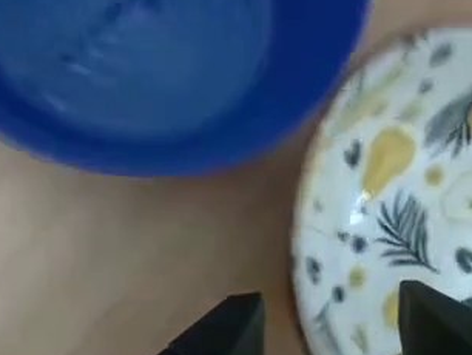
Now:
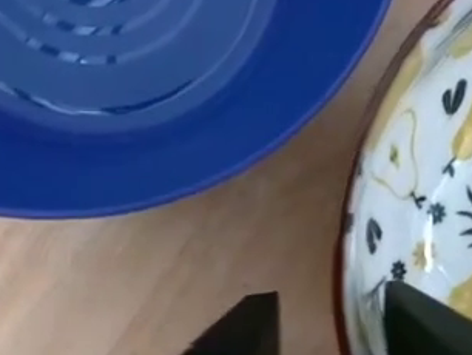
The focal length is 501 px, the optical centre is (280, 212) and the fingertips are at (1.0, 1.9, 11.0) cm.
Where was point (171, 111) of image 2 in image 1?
[154, 133]
